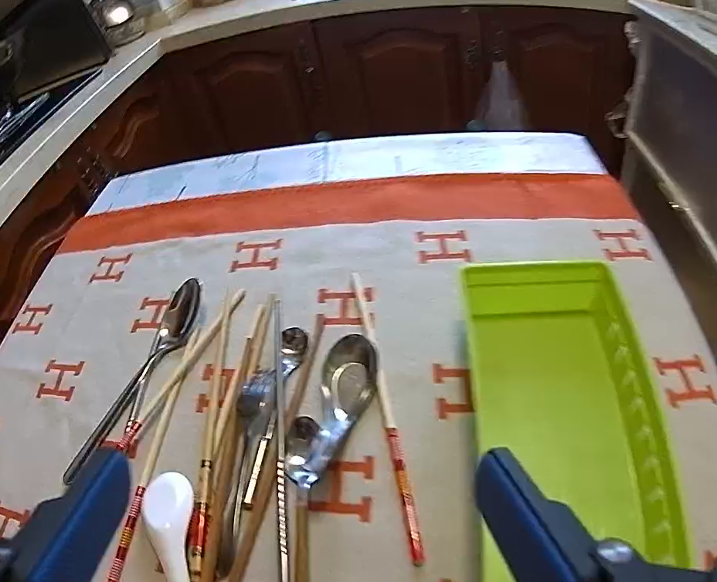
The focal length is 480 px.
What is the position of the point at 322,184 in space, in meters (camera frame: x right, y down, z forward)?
(-0.038, -0.119, 0.515)

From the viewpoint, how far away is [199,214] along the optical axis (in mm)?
511

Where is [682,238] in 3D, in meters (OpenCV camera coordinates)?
(0.679, -0.119, 0.811)

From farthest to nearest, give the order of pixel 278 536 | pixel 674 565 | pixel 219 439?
pixel 219 439, pixel 278 536, pixel 674 565

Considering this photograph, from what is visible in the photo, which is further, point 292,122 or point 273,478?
point 292,122

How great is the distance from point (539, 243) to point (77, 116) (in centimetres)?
69.8

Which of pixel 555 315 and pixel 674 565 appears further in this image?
pixel 555 315

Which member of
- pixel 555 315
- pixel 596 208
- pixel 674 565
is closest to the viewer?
pixel 674 565

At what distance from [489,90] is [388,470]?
0.944m

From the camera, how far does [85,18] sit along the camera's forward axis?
75.8cm

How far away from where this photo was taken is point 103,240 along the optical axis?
0.510 metres

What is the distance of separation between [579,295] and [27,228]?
683mm

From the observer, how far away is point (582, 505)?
242 mm

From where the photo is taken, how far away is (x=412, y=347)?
34.6 cm

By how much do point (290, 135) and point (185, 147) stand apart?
0.840 feet

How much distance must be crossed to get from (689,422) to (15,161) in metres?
0.833

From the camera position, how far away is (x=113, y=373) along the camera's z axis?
1.189ft

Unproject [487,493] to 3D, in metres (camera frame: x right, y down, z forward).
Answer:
(0.031, 0.046, 0.099)

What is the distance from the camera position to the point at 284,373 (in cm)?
34.1

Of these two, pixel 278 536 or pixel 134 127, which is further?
pixel 134 127

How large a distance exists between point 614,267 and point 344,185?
0.291 metres

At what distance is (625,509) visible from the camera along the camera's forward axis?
234mm

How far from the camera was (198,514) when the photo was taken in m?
0.261
